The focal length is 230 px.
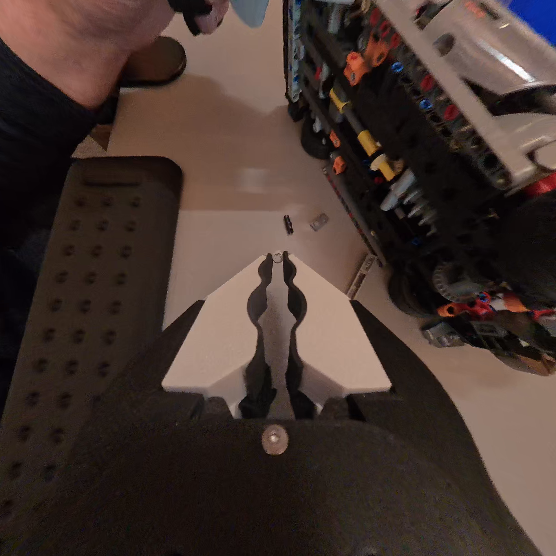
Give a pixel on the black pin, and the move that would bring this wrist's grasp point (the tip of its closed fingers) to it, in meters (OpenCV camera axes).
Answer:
[288, 224], offset (0.008, -0.031, 0.048)

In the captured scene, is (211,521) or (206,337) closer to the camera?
(211,521)

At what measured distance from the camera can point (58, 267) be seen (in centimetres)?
18.2

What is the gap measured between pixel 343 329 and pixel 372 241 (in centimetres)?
13.0

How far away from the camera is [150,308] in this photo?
0.593 ft

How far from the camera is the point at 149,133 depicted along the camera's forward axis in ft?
0.754

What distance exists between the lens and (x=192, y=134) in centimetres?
22.8

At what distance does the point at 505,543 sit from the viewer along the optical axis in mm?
40

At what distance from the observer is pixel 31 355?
168 millimetres

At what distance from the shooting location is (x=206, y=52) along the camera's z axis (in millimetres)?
250

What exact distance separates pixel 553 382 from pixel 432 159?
0.650ft

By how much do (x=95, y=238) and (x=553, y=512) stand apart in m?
0.381

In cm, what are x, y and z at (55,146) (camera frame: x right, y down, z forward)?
(-21.2, -12.5, 22.2)

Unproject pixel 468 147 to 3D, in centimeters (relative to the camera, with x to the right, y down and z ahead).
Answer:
(7.4, -5.1, 9.0)

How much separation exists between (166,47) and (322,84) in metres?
0.206

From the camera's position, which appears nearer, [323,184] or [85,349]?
[85,349]

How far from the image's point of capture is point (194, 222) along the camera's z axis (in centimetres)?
20.9

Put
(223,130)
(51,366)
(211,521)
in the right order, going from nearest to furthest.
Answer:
1. (211,521)
2. (51,366)
3. (223,130)
